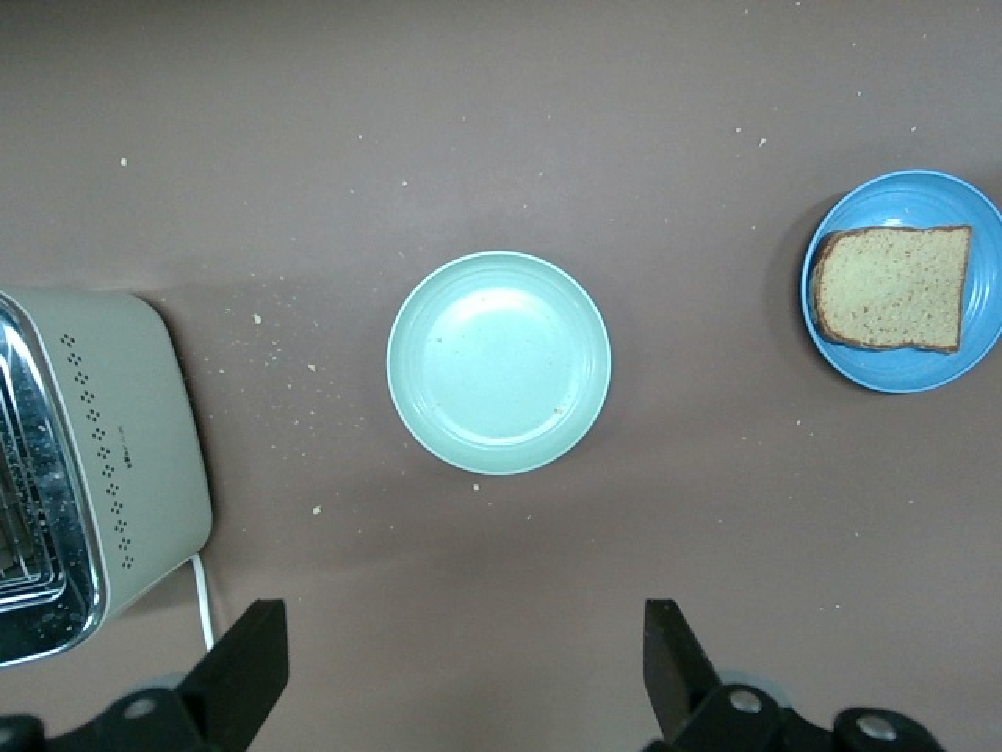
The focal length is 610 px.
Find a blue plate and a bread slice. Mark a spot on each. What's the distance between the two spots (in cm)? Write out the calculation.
Blue plate: at (913, 196), depth ≈ 55.1 cm
Bread slice: at (885, 282), depth ≈ 54.2 cm
Difference across the image ≈ 8.7 cm
Depth difference = 55.1 - 54.2 = 0.9 cm
Total distance = √(difference across the image² + depth difference²) = √(8.7² + 0.9²) = 8.7 cm
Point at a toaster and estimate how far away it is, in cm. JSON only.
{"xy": [105, 508], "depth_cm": 40.5}
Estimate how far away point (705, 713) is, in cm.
10.1
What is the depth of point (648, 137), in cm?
54.4
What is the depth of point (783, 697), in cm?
60.2
